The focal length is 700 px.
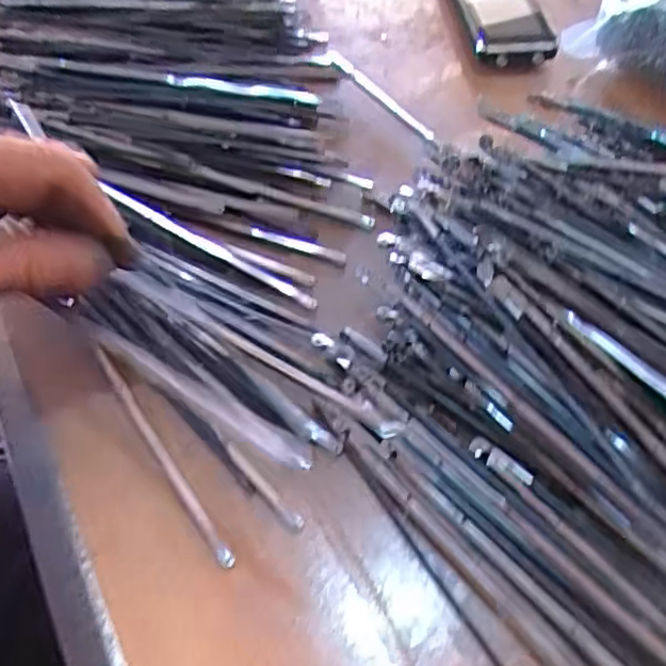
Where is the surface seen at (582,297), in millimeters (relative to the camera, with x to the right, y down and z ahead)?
(99, -13, 273)

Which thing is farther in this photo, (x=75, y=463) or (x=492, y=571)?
(x=75, y=463)

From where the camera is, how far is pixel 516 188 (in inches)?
12.23

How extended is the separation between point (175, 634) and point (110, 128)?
0.859 ft

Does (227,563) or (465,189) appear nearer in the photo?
(227,563)

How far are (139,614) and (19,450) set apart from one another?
86mm

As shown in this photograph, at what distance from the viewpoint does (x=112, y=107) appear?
40.6cm

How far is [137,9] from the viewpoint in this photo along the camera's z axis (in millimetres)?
457

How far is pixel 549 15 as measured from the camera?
543 mm

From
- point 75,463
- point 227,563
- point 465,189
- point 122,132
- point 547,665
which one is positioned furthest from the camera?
point 122,132

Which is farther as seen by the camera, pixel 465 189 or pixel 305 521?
pixel 465 189

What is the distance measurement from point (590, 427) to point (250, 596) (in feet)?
0.474

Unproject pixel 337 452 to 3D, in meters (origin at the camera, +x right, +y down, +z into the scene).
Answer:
(0.002, 0.050, 0.286)

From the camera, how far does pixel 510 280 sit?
11.06 inches

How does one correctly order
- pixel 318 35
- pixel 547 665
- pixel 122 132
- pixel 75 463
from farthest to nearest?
1. pixel 318 35
2. pixel 122 132
3. pixel 75 463
4. pixel 547 665

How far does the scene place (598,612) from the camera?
0.233 m

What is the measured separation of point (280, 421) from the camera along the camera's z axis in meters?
0.294

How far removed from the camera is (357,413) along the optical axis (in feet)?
0.928

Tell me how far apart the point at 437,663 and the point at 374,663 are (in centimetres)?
2.2

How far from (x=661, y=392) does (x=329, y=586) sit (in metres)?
0.145

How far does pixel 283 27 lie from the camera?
465 mm

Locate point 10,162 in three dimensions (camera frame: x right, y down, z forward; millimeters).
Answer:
(-103, -53, 249)

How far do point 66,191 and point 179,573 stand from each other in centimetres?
14.1
